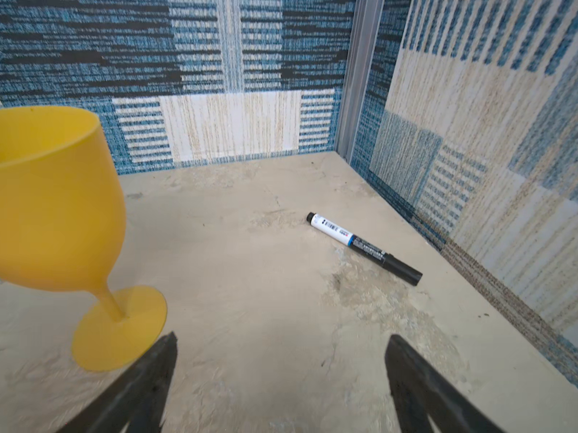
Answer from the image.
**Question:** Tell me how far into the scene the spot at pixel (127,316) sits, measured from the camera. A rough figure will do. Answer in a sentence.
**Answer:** Relative to the camera, the spot at pixel (127,316) sits at a depth of 0.22 meters.

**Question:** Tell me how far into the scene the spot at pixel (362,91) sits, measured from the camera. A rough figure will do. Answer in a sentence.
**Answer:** Relative to the camera, the spot at pixel (362,91) sits at a depth of 0.47 meters.

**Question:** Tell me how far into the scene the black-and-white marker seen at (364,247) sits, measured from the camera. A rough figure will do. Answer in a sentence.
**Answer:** Relative to the camera, the black-and-white marker seen at (364,247) sits at a depth of 0.29 meters.

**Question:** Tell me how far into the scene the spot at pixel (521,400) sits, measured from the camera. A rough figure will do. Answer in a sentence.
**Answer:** Relative to the camera, the spot at pixel (521,400) sits at a depth of 0.19 meters.

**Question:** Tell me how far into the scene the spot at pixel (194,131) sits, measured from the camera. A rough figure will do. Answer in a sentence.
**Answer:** Relative to the camera, the spot at pixel (194,131) sits at a depth of 0.45 meters.

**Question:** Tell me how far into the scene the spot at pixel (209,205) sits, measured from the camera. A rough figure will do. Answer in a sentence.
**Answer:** Relative to the camera, the spot at pixel (209,205) sits at a depth of 0.36 meters.

